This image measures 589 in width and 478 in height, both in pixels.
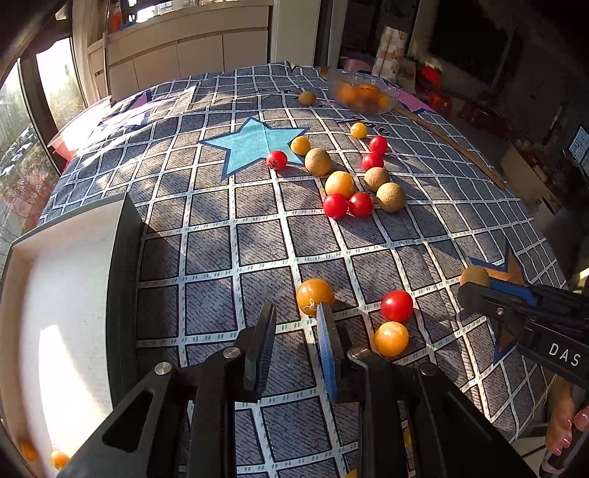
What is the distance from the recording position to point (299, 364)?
121mm

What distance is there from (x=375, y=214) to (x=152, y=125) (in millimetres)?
314

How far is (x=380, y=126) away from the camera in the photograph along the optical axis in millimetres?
289

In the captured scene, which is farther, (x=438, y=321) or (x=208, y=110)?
(x=208, y=110)

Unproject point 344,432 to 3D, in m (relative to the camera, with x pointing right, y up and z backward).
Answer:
(0.028, -0.105, -0.099)

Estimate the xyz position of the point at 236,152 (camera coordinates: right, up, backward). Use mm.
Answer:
(-65, 107, -223)

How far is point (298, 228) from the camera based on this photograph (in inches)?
6.76

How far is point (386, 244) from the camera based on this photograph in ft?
0.56

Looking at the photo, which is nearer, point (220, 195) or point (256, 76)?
point (220, 195)

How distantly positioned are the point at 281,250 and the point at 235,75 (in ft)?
1.53

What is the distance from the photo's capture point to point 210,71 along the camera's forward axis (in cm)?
103.4

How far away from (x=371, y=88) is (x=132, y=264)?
379 mm

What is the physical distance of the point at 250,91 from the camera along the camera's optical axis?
337mm

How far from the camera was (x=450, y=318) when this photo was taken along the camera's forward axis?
140mm

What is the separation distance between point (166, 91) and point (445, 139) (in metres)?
0.58

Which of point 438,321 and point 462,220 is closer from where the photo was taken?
point 438,321

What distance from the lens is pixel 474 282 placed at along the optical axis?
0.12 metres
